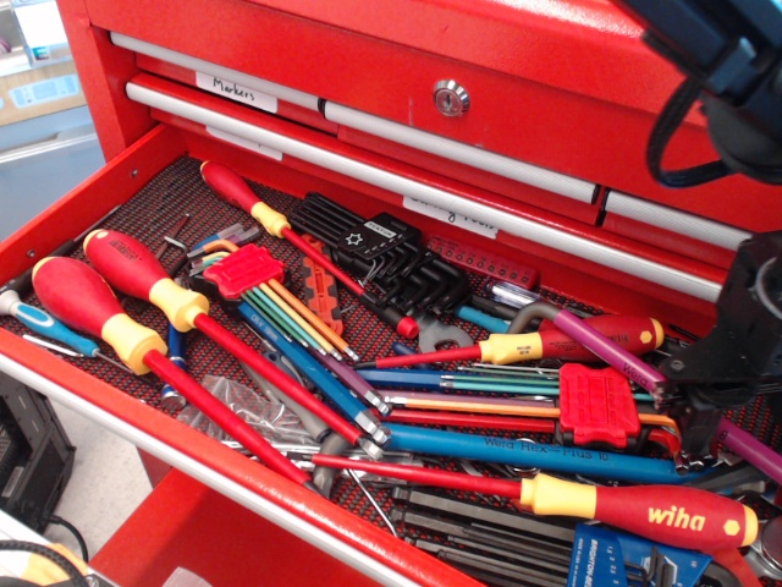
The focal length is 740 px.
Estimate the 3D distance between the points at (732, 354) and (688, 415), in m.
0.034
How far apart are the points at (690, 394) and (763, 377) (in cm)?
3.1
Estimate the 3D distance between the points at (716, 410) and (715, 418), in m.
0.005
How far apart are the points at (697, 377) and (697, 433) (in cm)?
3.6
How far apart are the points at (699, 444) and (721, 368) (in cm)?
5.0
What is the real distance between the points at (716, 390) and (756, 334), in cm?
3.6
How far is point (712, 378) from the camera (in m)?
0.324
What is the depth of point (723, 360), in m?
0.330
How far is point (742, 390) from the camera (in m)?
0.341
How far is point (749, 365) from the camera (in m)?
0.327
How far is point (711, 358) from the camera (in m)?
0.331
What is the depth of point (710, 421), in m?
0.338
